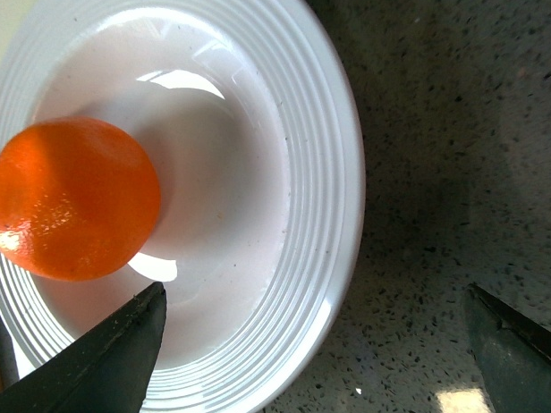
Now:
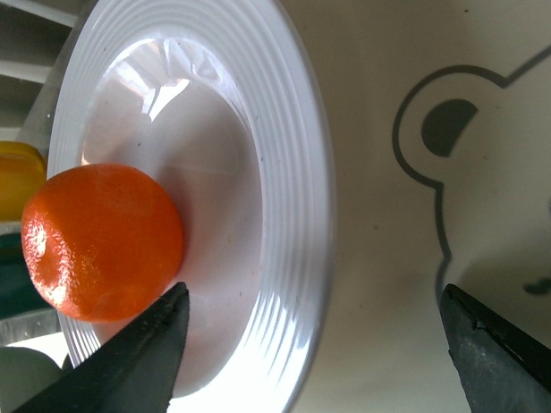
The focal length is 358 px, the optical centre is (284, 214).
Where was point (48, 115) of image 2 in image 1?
out of view
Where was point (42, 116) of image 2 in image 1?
out of view
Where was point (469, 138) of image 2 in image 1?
out of view
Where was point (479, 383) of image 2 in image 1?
on the gripper
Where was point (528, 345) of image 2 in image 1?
on the gripper
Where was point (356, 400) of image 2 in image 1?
out of view
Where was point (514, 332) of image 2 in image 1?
on the gripper
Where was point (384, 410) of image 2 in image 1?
out of view
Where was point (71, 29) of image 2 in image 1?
out of view
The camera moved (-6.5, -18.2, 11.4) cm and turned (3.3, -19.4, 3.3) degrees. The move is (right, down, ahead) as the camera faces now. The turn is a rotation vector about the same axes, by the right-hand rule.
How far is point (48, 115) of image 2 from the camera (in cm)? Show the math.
Same point in image 1: out of view, so can't triangulate
Depth ≈ 34.9 cm
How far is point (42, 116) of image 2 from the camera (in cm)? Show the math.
Same point in image 1: out of view, so can't triangulate
Depth ≈ 36.4 cm
